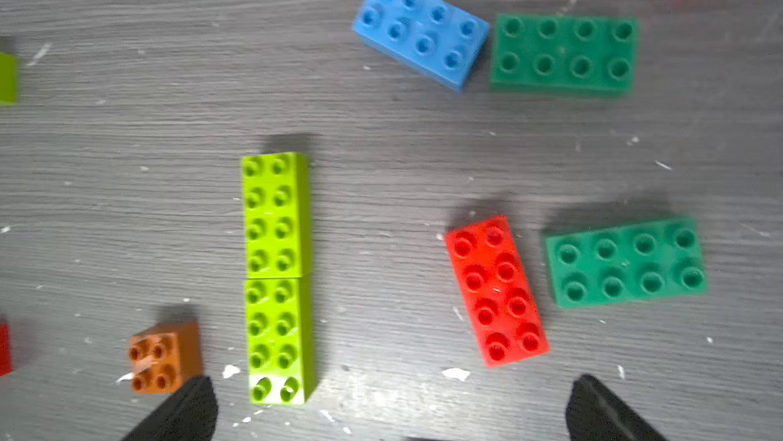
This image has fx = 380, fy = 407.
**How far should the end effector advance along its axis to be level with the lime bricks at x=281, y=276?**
9.7 centimeters along the approach axis.

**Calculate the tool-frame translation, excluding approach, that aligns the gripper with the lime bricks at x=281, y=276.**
The gripper should go 6.4 centimeters to the left and 4.8 centimeters down.

